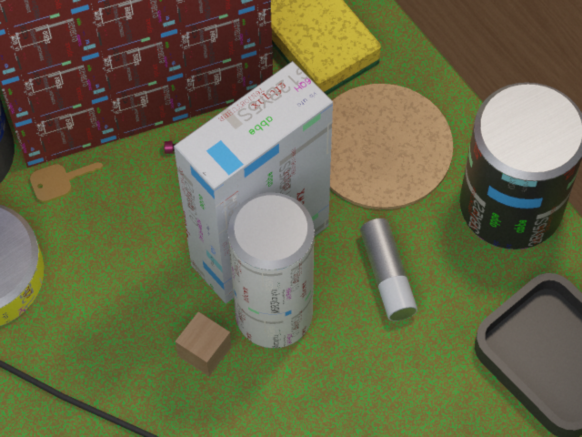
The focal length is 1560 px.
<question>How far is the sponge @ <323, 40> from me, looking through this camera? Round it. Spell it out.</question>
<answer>One hundred fifteen centimetres</answer>
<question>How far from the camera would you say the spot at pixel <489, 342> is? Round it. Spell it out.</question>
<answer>One hundred six centimetres</answer>
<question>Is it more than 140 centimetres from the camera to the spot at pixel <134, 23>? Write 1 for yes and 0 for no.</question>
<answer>0</answer>
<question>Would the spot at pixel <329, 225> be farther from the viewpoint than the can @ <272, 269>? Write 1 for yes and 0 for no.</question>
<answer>1</answer>
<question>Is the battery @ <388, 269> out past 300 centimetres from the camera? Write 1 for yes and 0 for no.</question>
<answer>0</answer>
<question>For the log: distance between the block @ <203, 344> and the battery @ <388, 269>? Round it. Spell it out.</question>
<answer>Fourteen centimetres</answer>
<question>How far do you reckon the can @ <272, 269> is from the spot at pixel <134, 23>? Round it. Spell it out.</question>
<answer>Twenty centimetres</answer>
